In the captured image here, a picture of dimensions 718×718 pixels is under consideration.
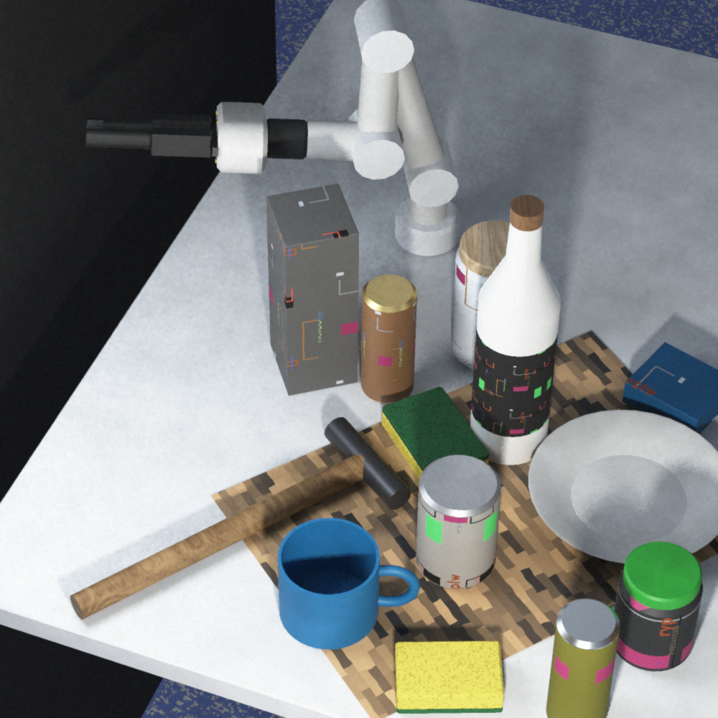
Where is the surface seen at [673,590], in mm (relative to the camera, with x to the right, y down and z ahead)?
(271, 199, 1870)

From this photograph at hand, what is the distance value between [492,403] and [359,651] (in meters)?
0.275

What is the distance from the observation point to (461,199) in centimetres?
238.2

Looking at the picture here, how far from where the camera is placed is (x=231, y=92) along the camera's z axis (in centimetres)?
270.3

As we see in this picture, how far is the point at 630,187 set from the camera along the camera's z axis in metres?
2.398

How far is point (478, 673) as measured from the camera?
1900mm

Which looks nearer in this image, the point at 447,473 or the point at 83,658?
the point at 447,473

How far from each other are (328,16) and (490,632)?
3.079 ft

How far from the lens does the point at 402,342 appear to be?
82.81 inches

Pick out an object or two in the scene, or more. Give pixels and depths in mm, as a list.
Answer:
- box (675,388): 2141 mm

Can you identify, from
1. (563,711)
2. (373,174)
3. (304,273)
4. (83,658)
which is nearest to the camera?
(563,711)

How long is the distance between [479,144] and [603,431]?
0.465 meters

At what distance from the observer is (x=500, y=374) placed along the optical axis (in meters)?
2.022

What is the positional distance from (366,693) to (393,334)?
1.196ft

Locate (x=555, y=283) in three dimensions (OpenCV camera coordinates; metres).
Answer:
(0.207, -0.080, 2.289)

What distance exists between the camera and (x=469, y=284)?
2113 mm

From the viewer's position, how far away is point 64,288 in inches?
92.93

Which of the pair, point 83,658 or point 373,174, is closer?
point 373,174
